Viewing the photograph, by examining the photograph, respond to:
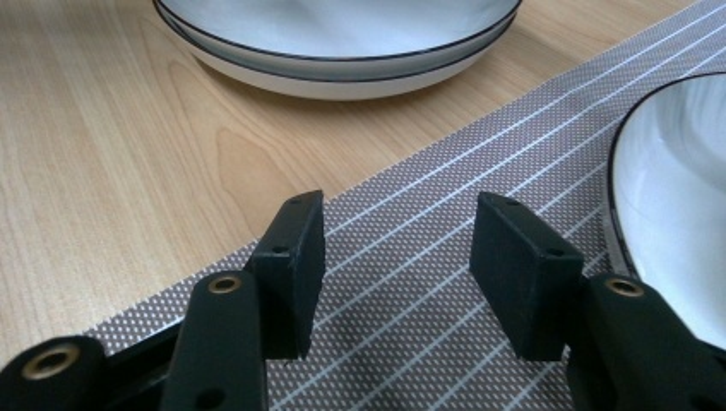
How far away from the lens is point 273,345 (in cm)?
7.3

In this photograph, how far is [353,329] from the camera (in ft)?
0.379

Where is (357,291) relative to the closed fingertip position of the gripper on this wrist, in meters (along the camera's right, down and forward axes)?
(-0.011, 0.022, 0.011)

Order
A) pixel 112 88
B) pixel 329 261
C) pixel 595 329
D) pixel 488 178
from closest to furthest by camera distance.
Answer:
pixel 595 329
pixel 329 261
pixel 488 178
pixel 112 88

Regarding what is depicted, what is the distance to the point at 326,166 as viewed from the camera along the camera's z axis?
15.3 centimetres

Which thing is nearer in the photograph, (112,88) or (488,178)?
(488,178)

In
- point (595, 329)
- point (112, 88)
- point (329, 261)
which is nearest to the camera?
point (595, 329)

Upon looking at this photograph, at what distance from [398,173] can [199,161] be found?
0.082m

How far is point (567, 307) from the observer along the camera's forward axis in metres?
0.069

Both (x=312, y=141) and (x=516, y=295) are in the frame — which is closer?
(x=516, y=295)

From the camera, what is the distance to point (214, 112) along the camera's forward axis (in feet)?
0.557

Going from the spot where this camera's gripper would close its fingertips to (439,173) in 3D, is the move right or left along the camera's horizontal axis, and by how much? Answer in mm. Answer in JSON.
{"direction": "right", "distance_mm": 23}

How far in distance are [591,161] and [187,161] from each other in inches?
6.80

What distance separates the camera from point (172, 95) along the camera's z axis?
175 mm

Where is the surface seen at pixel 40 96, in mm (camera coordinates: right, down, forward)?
(-149, -50, 170)

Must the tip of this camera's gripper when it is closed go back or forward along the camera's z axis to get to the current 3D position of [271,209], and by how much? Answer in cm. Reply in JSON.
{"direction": "forward", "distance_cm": 2.8}

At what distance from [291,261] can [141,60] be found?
0.586ft

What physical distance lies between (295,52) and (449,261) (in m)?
0.128

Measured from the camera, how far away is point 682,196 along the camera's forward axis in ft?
0.464

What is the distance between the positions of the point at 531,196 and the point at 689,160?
6.6 cm

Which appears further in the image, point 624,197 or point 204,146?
point 204,146

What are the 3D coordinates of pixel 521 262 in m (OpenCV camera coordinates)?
(0.031, 0.012, 0.073)

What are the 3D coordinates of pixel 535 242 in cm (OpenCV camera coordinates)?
(3.3, 0.7, 7.1)

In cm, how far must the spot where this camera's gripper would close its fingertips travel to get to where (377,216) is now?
2.8

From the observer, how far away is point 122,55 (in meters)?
0.191

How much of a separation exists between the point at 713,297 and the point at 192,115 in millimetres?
207

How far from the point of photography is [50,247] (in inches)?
5.00
